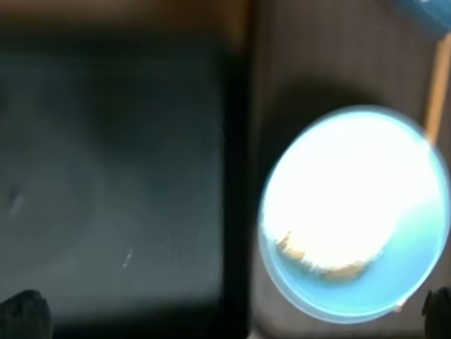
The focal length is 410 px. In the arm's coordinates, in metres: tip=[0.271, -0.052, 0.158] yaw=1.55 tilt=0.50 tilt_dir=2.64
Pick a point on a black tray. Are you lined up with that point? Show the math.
Black tray: pixel (39, 151)
Spot straight below the gripper: (169, 214)
Error right in the image ~ -0.076 m
Error up in the image ~ 0.039 m
Image right, in the arm's axes = (cos(yaw), sin(yaw)) = (cos(1.55), sin(1.55)) = (0.021, 1.000)
Image up, in the arm's axes = (-sin(yaw), cos(yaw)) = (-1.000, 0.021)
Move = error right * image right + error up * image up = -0.076 * (0.021, 1.000) + 0.039 * (-1.000, 0.021) = (-0.041, -0.075) m
Target = tip + move = (0.271, -0.052) + (-0.041, -0.075) = (0.230, -0.127) m
Length of the move = sqrt((-0.041)**2 + (-0.075)**2) = 0.085 m
Lined up (within 0.02 m)? 0.085 >= 0.02, so no
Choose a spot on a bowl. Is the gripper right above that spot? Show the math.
Bowl: pixel (360, 161)
Spot straight below the gripper: (169, 214)
Error right in the image ~ 0.132 m
Error up in the image ~ 0.036 m
Image right, in the arm's axes = (cos(yaw), sin(yaw)) = (cos(1.55), sin(1.55)) = (0.021, 1.000)
Image up, in the arm's axes = (-sin(yaw), cos(yaw)) = (-1.000, 0.021)
Move = error right * image right + error up * image up = 0.132 * (0.021, 1.000) + 0.036 * (-1.000, 0.021) = (-0.033, 0.133) m
Target = tip + move = (0.271, -0.052) + (-0.033, 0.133) = (0.238, 0.081) m
Length of the move = sqrt((-0.033)**2 + 0.133**2) = 0.137 m
Lined up (within 0.02 m)? 0.137 >= 0.02, so no
